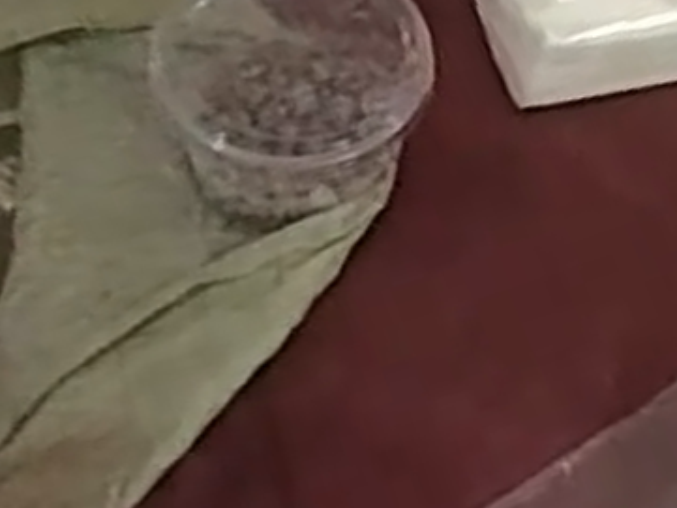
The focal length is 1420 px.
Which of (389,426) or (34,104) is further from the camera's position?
(34,104)

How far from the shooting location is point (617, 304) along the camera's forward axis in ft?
2.021

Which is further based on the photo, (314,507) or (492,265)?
(492,265)

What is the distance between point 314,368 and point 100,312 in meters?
0.092

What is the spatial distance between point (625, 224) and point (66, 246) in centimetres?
24.8

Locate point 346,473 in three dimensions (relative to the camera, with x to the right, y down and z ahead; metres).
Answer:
(0.003, 0.088, 0.578)

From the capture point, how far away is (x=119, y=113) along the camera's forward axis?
65.6 centimetres

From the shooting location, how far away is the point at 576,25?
62.7cm

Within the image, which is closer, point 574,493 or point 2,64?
point 574,493

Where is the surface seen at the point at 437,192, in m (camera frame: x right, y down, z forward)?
(0.046, -0.028, 0.650)

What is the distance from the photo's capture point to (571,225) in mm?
638

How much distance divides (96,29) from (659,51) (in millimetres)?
260

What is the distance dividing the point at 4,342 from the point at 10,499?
0.243 feet

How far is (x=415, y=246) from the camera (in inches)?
25.16

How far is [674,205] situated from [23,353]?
0.959 ft

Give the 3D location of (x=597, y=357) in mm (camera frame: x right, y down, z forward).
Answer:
(110, 44, 605)

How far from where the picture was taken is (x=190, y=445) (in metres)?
0.563

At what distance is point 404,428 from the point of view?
590 mm

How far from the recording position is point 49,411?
0.576 meters

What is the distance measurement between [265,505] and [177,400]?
54 mm

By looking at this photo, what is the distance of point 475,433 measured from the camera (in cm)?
58.7
